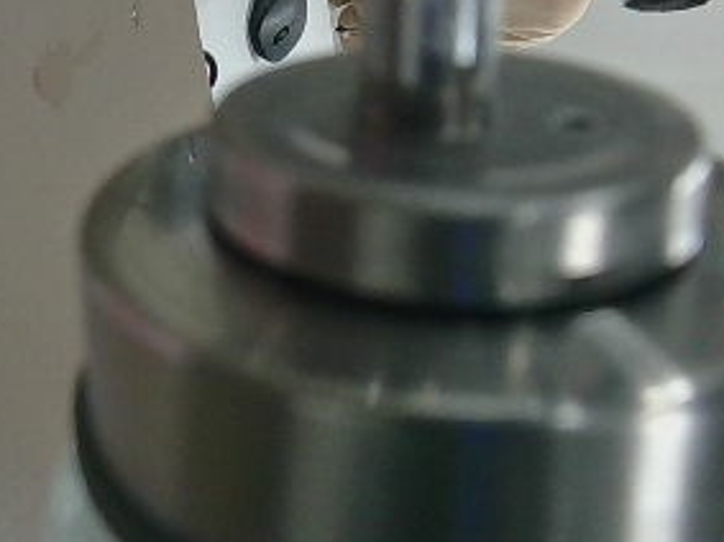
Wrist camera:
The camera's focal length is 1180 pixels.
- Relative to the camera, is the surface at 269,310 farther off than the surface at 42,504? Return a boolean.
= False
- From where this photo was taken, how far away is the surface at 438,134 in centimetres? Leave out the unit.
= 23.7
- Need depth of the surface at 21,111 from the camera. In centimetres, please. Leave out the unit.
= 46.0
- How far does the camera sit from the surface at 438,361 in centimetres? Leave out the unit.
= 20.7
